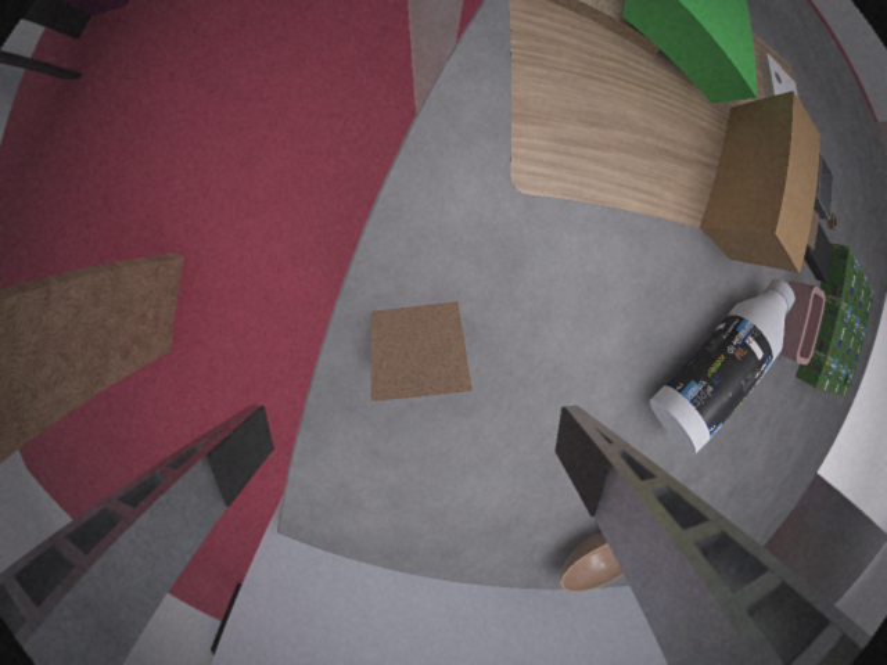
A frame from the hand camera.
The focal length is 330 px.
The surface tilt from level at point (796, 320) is 90°.
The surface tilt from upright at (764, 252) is 0°.
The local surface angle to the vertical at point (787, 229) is 90°.
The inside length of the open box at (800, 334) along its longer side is 6.8cm.
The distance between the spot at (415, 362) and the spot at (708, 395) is 20.0cm.
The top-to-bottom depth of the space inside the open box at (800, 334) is 2.8cm.
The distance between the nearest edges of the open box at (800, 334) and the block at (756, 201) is 11.6cm.
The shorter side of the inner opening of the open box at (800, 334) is 3.8cm.
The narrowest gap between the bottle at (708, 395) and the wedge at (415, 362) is 14.4cm.
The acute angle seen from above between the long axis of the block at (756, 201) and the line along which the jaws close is 65°.
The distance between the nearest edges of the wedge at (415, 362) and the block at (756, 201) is 19.5cm.
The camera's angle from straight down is 16°.
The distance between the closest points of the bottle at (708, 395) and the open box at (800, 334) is 5.2cm.
